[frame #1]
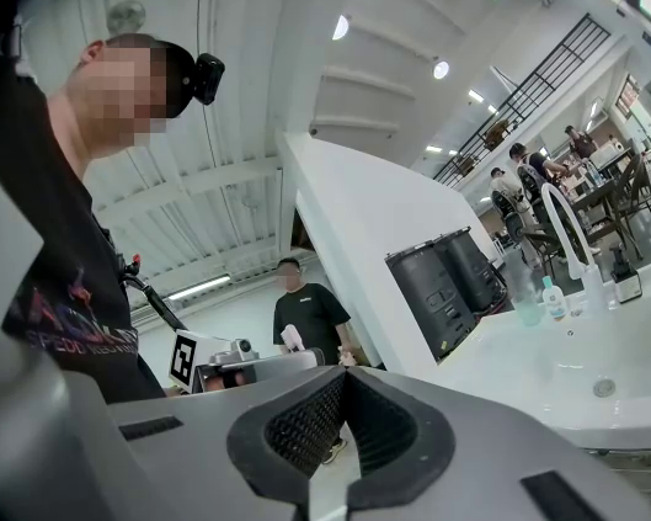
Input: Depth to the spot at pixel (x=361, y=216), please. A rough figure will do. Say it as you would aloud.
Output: One hundred twenty-six centimetres.
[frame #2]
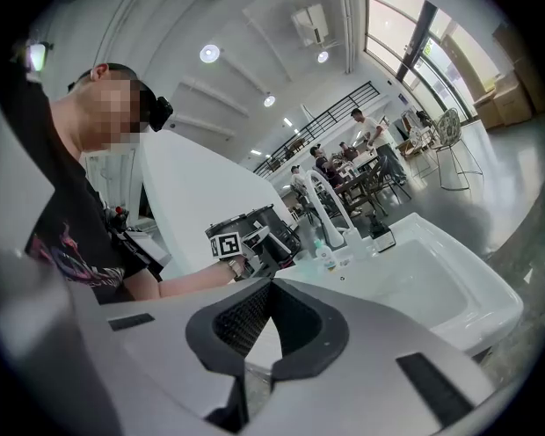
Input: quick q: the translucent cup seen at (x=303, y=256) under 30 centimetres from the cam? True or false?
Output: False.
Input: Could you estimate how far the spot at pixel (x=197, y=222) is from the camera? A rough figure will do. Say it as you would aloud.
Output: Ninety-eight centimetres.
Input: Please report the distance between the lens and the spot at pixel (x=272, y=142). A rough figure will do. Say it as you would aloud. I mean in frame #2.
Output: Five hundred seventy centimetres.
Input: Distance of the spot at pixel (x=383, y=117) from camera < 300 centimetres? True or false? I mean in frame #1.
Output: False.
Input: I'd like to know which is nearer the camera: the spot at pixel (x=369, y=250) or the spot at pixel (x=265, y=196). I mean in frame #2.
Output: The spot at pixel (x=369, y=250).
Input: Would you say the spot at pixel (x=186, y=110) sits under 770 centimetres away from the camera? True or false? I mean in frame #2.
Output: True.
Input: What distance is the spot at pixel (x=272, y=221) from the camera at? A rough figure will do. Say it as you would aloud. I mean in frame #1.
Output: Two hundred ninety-seven centimetres.
